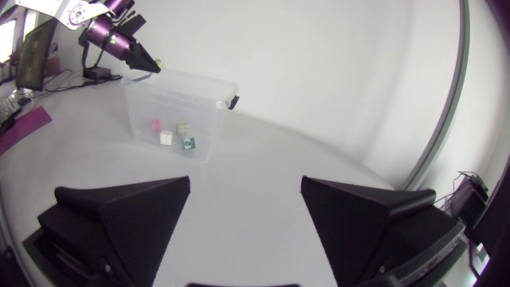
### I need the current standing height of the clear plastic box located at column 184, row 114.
0.178 meters.

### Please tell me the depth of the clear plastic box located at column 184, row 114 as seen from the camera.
0.372 meters.

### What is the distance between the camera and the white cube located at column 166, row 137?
0.422 meters.

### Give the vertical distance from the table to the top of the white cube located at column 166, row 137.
0.058 meters.

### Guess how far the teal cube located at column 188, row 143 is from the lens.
0.422 meters.

